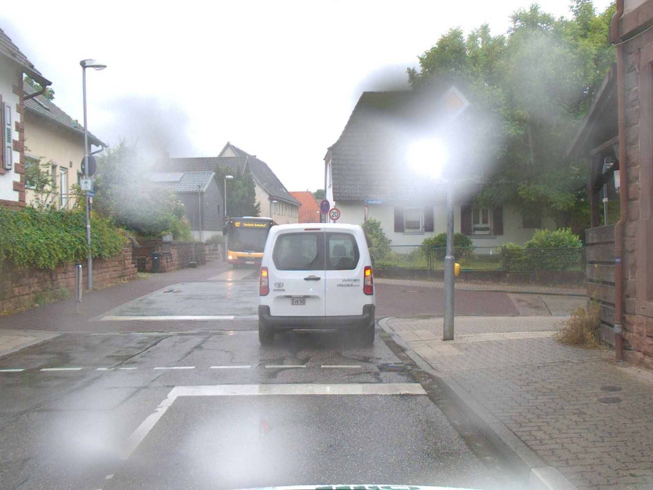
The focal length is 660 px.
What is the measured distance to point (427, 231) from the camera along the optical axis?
1351 inches

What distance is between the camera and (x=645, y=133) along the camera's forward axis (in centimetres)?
719

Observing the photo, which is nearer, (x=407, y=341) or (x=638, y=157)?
(x=638, y=157)

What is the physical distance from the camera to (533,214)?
104 feet

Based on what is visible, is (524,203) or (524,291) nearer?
(524,291)

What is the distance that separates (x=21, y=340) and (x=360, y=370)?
5.71 metres

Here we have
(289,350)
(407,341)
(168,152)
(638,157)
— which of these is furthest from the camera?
(168,152)

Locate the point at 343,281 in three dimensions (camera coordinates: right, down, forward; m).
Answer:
(0.25, 0.51, 9.60)

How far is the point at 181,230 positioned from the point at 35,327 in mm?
25597

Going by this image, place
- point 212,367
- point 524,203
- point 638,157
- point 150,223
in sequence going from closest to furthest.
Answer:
point 638,157
point 212,367
point 524,203
point 150,223

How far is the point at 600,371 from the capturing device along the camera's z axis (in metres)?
7.06

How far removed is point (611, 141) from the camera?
8.50 meters

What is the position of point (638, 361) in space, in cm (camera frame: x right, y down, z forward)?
(345, 123, 725)

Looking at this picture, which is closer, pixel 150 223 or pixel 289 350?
pixel 289 350

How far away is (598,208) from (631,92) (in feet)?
7.78

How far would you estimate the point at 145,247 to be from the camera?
33999 mm

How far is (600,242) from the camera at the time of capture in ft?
30.3

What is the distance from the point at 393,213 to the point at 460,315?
19942 mm

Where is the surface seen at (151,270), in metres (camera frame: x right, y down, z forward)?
(-8.19, 1.15, 30.97)

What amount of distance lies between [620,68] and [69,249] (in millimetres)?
14287

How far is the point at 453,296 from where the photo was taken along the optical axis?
60.7 ft

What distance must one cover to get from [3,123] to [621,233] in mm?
16953

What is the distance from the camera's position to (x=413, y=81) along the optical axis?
33.4 ft
